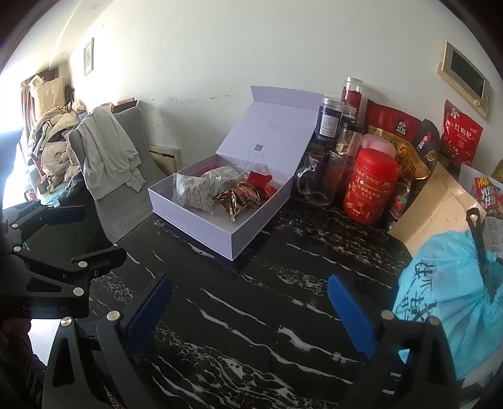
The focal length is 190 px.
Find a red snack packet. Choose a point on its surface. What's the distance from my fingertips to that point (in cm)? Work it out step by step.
Where the fingertips would meet: pixel (251, 270), depth: about 12.9 cm
Red snack packet: pixel (259, 181), depth: about 37.9 cm
Ahead = object depth - fingertip depth = 37.9 - 12.9 = 25.0 cm
Right of the fingertips: about 1.7 cm
Down from the fingertips: about -10.8 cm
Total distance = sqrt(ahead^2 + right^2 + down^2) = sqrt(25.0^2 + 1.7^2 + (-10.8)^2) = 27.3 cm
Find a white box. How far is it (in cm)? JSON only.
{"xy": [273, 134], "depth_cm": 46.0}
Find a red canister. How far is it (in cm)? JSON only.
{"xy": [374, 178], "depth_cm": 31.5}
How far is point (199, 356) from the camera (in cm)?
18.5
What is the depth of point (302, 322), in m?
0.225
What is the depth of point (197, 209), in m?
0.395
